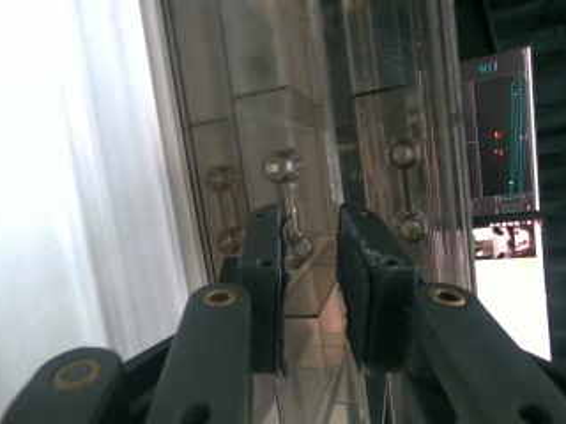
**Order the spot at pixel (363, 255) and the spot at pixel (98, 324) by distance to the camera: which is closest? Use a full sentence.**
Between the spot at pixel (363, 255) and the spot at pixel (98, 324), the one more in the foreground is the spot at pixel (363, 255).

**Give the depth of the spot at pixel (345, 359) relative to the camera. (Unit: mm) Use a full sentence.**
In camera coordinates, the spot at pixel (345, 359) has a depth of 142 millimeters.

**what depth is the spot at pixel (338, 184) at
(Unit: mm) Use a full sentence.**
The spot at pixel (338, 184) appears at a camera distance of 127 millimeters.

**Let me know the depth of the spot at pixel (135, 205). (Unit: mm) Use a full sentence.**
From the look of it, the spot at pixel (135, 205) is 129 millimeters from the camera.

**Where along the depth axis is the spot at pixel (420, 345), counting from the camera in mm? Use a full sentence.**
The spot at pixel (420, 345) appears at a camera distance of 64 millimeters.

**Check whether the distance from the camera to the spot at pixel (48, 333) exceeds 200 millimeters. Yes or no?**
No.

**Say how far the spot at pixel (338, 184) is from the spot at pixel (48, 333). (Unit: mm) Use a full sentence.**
The real-world distance between the spot at pixel (338, 184) and the spot at pixel (48, 333) is approximately 92 millimeters.

